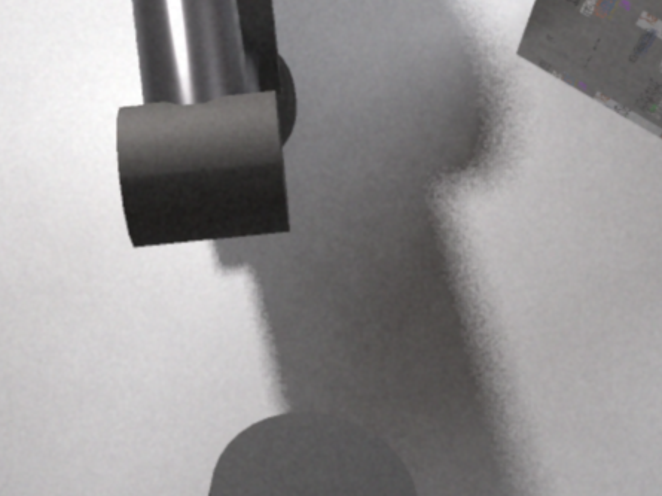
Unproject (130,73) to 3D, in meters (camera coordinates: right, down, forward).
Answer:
(-0.130, -0.113, 0.920)

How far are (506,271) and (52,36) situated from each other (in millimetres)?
330

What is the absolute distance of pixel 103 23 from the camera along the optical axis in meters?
0.927

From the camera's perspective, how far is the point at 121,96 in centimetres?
91.7

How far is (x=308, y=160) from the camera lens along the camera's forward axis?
90.8cm

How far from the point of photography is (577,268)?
0.892 meters

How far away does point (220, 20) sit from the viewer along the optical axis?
0.639 metres

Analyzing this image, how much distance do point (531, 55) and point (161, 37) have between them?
343 millimetres

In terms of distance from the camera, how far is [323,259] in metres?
0.895

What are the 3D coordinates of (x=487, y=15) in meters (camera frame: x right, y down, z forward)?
(0.102, -0.152, 0.925)

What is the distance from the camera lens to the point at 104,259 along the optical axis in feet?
2.943

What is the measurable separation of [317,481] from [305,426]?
0.086ft

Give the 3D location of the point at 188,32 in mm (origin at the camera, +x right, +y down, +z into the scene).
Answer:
(-63, -96, 629)

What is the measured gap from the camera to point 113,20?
0.927 metres

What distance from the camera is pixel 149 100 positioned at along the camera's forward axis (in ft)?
2.059
